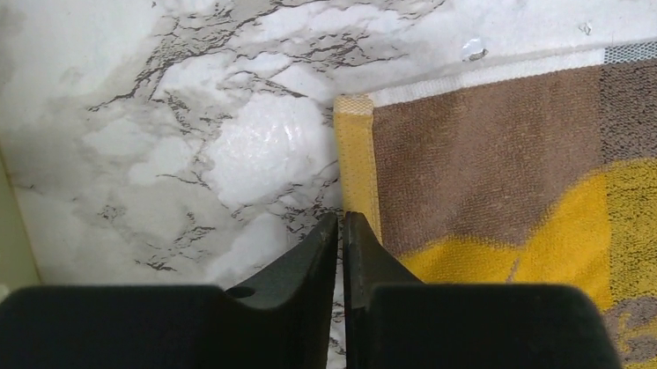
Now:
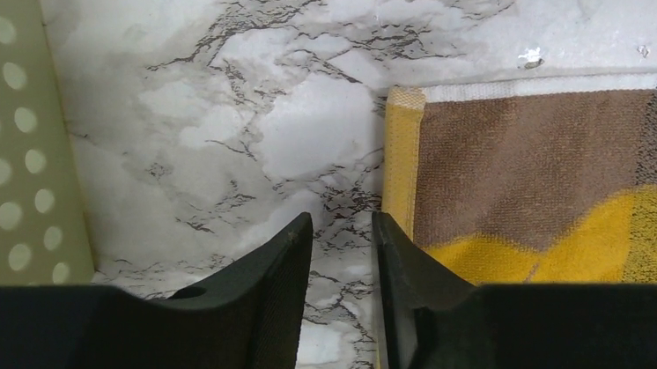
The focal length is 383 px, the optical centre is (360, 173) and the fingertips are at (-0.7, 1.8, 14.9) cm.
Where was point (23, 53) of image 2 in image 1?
out of view
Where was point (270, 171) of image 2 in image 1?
[227, 198]
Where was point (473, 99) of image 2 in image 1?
[421, 98]
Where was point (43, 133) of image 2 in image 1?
out of view
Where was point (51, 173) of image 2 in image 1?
out of view
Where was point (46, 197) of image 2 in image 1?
out of view
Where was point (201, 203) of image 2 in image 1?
[159, 241]
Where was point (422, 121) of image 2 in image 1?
[374, 127]
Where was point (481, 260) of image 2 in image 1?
[458, 263]
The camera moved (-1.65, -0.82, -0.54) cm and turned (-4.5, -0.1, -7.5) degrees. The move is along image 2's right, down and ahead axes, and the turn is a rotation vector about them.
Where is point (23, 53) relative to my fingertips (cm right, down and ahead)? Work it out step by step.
Same point in image 1: out of view, so can't triangulate
Depth by eye ≈ 13.2 cm
Right of the camera ≈ -11.8 cm
Down from the camera ≈ -4.2 cm
From the fingertips = (right, down, depth) − fingertips = (-11.8, -4.2, 13.2) − (-0.7, 1.8, 14.9) = (-11.1, -6.0, -1.7) cm
Would closing now pinch that exact spot? no
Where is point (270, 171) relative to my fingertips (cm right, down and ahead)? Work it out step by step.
Same point in image 1: (227, 198)
Lens distortion: small
Without the rotation = (227, 198) rotated by (4.5, 0.1, 7.5) degrees = (228, 150)
Disparity in x = 228 − 270 = -42 px
Pixels from centre = 228 − 360 = -132 px
Depth = (focal length × move right − pixels from centre × move ahead) ÷ disparity = (383 × (-1.65) − (-132) × (-0.54)) ÷ (-42) = (-631.95 − 71.28) ÷ (-42) = -703.23 ÷ (-42) = 16.7 cm
Right of the camera = (x − centre x) × depth ÷ focal length = (270 − 360) × 16.7 ÷ 383 = -3.9 cm
Down from the camera = (y − centre y) × depth ÷ focal length = (171 − 173) × 16.7 ÷ 383 = -0.1 cm
From the fingertips = (right, down, depth) − fingertips = (-3.9, -0.1, 16.7) − (-0.7, 1.8, 14.9) = (-3.2, -1.9, 1.8) cm
Would closing now pinch that exact spot? no
